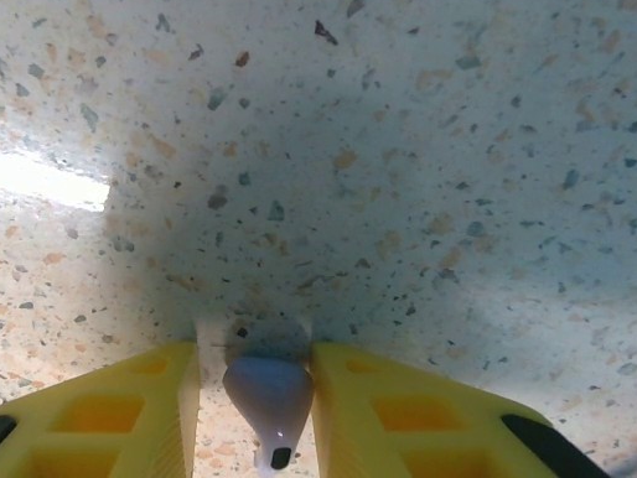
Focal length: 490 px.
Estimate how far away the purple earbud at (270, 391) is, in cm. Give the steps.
Real size: about 1.7 cm
Edge pixels: (256, 356), (295, 450)
Size in the image = sqrt((295 - 256)^2 + (450 - 356)^2) = 102 px
Depth = focal length * real size / size in the image = 490 * 1.7 / 102 = 8.2 cm
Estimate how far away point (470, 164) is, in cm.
7.5
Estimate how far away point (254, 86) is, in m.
0.07
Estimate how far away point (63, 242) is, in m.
0.08
